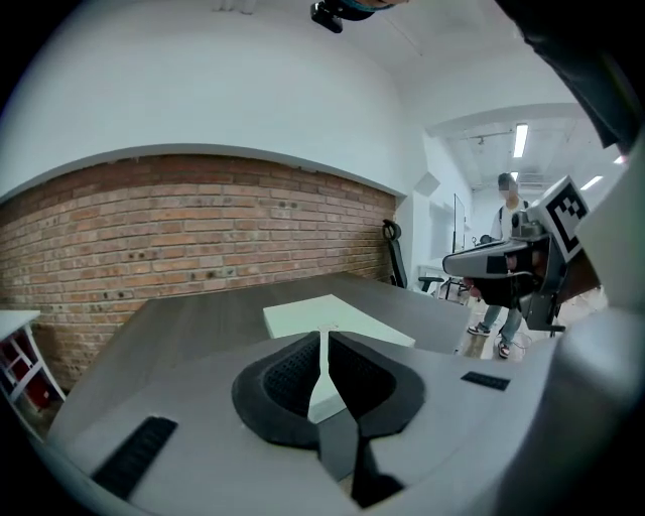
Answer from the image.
The camera is separated from point (215,267) by 64.7 cm.
The camera is separated from point (358,125) by 87.6 cm.
The camera is separated from point (244,266) by 72.8 cm.
The camera is separated from point (194,244) by 58.2 cm.
The camera is separated from point (290,157) by 68.4 cm.
The camera is separated from point (349,263) by 112.8 cm.
The camera sees point (192,314) at a depth of 42.6 cm.
